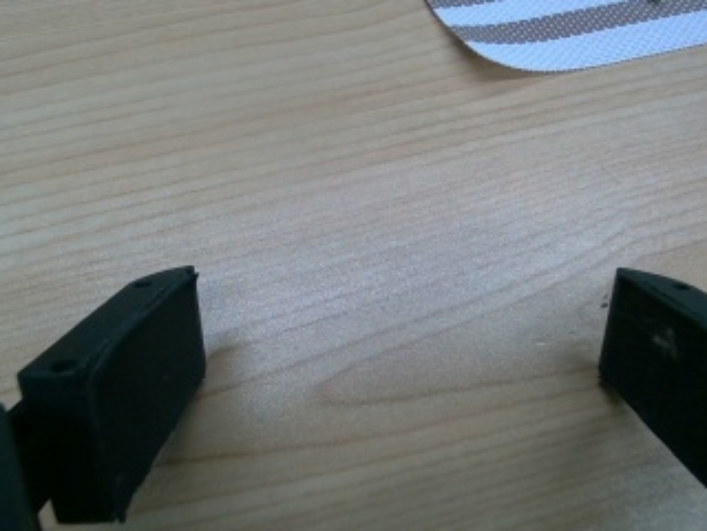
Operator: What's the depth of the spot at pixel (301,284) in this frame?
(A) 52.9 centimeters
(B) 11.1 centimeters
(C) 18.7 centimeters
(D) 31.4 centimeters
Robot: B
Operator: distance camera the spot at pixel (266,32)
(A) 2.4 centimeters
(B) 8.1 centimeters
(C) 4.4 centimeters
(D) 15.1 centimeters
Robot: D
Operator: Depth estimate for the spot at pixel (515,60), please.
(A) 14.1 centimeters
(B) 54.6 centimeters
(C) 7.2 centimeters
(D) 27.8 centimeters
Robot: A
Operator: Tell me the distance between the camera and the spot at pixel (507,233).
(A) 58.6 centimeters
(B) 34.2 centimeters
(C) 20.0 centimeters
(D) 11.7 centimeters
Robot: D
Operator: Give the depth of the spot at pixel (546,388) relative to the camera.
(A) 5.2 centimeters
(B) 10.0 centimeters
Robot: B
Operator: distance from camera to the spot at pixel (438,277)?
(A) 5.1 centimeters
(B) 11.2 centimeters
(C) 2.4 centimeters
Robot: B
